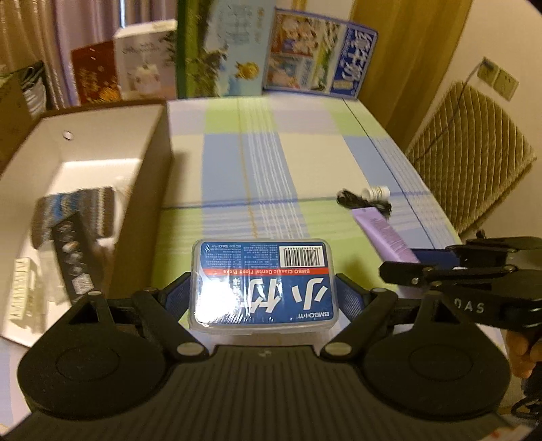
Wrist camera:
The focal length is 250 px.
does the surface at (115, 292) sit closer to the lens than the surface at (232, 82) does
Yes
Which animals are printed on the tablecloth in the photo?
The tablecloth isn't printed with animals; it has a pattern of plants and stripes.
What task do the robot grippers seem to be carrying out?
They seem to be picking up and handling objects at a table.
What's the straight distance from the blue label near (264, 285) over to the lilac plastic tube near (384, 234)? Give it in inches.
Roughly 5.4 inches
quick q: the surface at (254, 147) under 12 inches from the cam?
No
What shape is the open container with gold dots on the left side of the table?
It is a rectangular box shape.
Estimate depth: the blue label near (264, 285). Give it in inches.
Roughly 5.1 inches
